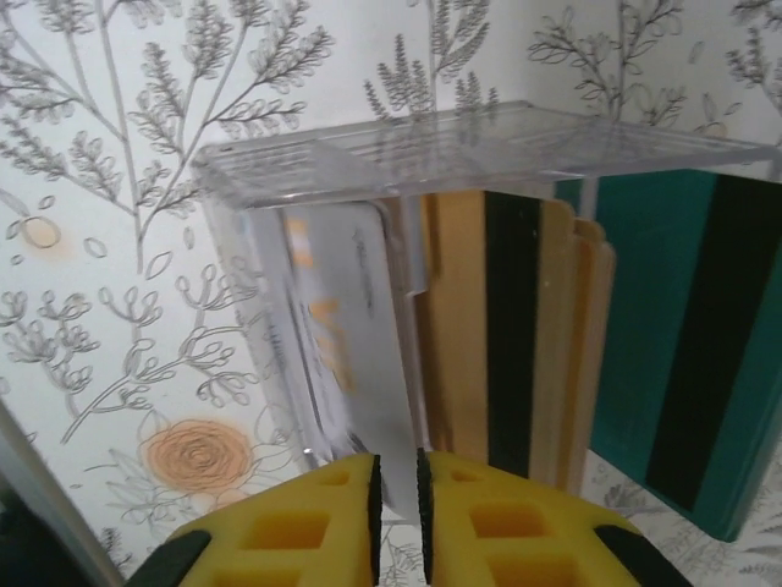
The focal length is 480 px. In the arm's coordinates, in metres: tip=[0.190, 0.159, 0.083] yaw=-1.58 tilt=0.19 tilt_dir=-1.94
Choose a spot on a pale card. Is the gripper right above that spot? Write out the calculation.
Pale card: at (343, 332)
Where the gripper would land: (379, 389)
Gap right in the image ≈ -0.007 m
Gap up in the image ≈ 0.015 m
Image right, in the arm's axes = (cos(yaw), sin(yaw)) = (cos(-1.58), sin(-1.58)) = (-0.009, -1.000)
Image up, in the arm's axes = (-sin(yaw), cos(yaw)) = (1.000, -0.009)
Move = gap right × image right + gap up × image up = -0.007 × (-0.009, -1.000) + 0.015 × (1.000, -0.009) = (0.015, 0.007) m
Target = tip + move = (0.190, 0.159) + (0.015, 0.007) = (0.205, 0.166) m
Distance to move = √(0.015² + 0.007²) = 0.017 m
Lined up (within 0.02 m)? 0.017 < 0.02, so yes
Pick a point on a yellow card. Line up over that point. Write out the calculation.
Yellow card: at (458, 332)
Where the gripper would land: (379, 389)
Gap right in the image ≈ 0.020 m
Gap up in the image ≈ 0.011 m
Image right, in the arm's axes = (cos(yaw), sin(yaw)) = (cos(-1.58), sin(-1.58)) = (-0.009, -1.000)
Image up, in the arm's axes = (-sin(yaw), cos(yaw)) = (1.000, -0.009)
Move = gap right × image right + gap up × image up = 0.020 × (-0.009, -1.000) + 0.011 × (1.000, -0.009) = (0.011, -0.020) m
Target = tip + move = (0.190, 0.159) + (0.011, -0.020) = (0.201, 0.139) m
Distance to move = √(0.011² + (-0.020)²) = 0.023 m
Lined up to begin with (within 0.02 m)? 0.023 ≥ 0.02, so no
